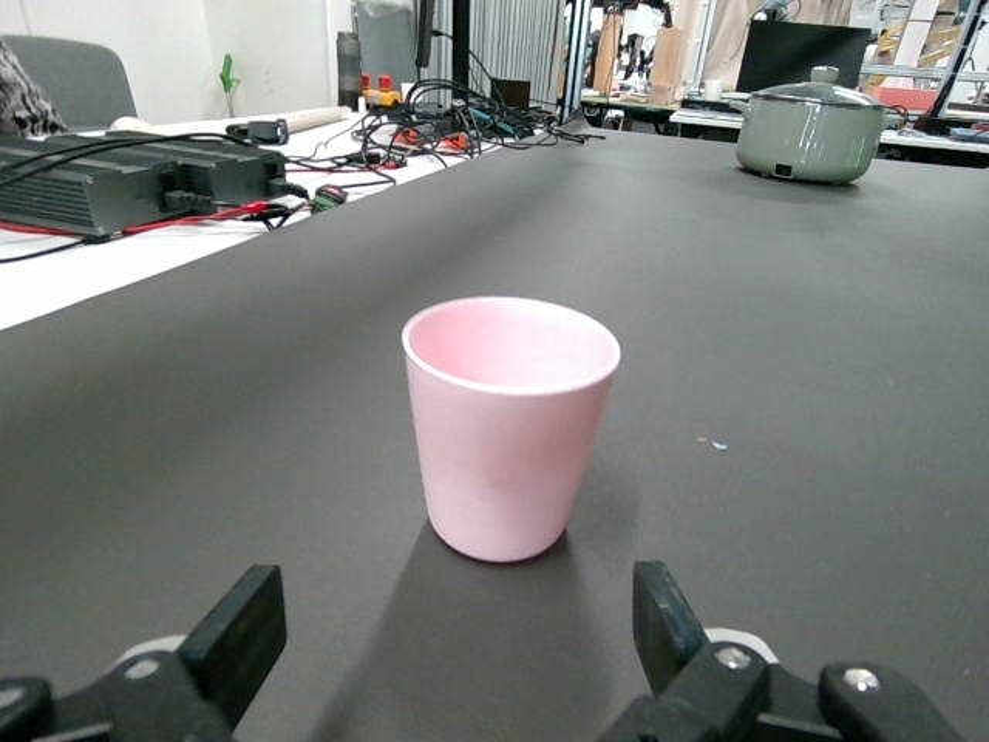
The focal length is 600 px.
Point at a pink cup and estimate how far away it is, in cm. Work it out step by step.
Location: (510, 374)
Endpoints: (504, 298), (539, 552)
Span in pixels = sqrt((539 - 504)^2 + (552 - 298)^2) = 256 px
True span ≈ 10.1 cm
Depth = focal length * true span / span in pixels = 600 * 10.1 / 256 = 23.7 cm
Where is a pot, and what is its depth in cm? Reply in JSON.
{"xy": [815, 130], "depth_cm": 104.6}
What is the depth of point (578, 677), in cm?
18.8
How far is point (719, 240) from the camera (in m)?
0.692
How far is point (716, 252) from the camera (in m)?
0.644
